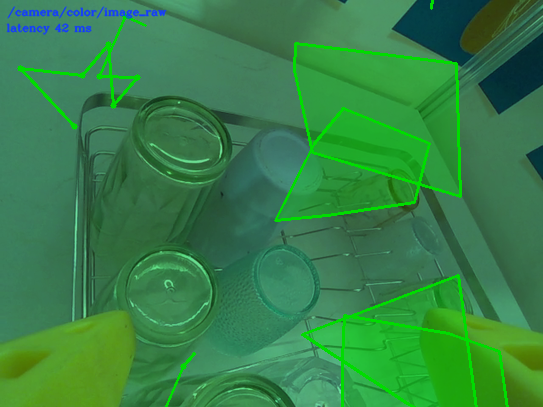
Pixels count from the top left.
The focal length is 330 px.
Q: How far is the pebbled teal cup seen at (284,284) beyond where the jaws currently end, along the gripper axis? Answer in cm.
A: 11.3cm.
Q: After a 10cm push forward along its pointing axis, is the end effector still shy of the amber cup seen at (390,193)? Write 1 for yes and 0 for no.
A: 1
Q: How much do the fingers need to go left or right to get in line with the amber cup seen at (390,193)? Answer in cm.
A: Right 13.8cm.
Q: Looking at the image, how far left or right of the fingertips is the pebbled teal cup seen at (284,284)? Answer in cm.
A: Right 0.6cm.
